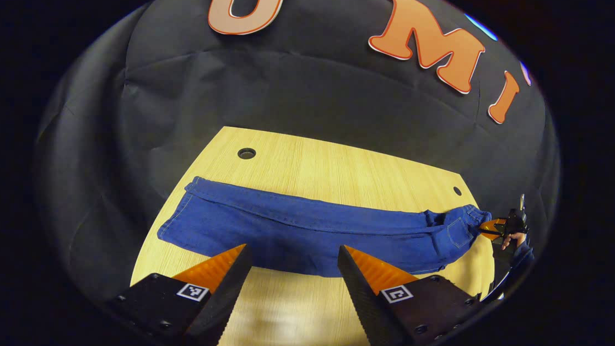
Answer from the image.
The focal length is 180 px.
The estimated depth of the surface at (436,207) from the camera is 0.491 m.
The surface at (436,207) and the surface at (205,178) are 0.748 m apart.
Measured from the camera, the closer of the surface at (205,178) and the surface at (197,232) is the surface at (197,232).
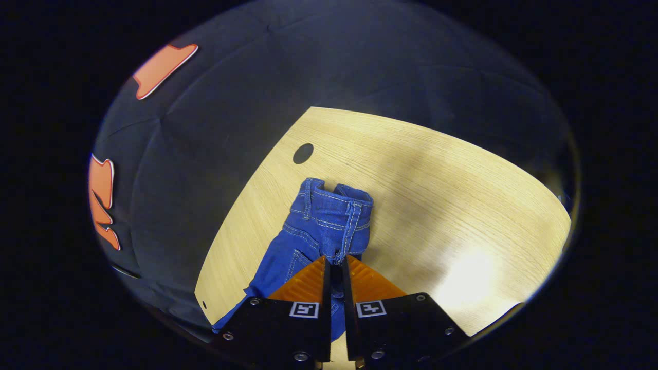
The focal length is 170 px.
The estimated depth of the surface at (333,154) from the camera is 0.305 m.
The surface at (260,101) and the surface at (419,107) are 0.510 m apart.
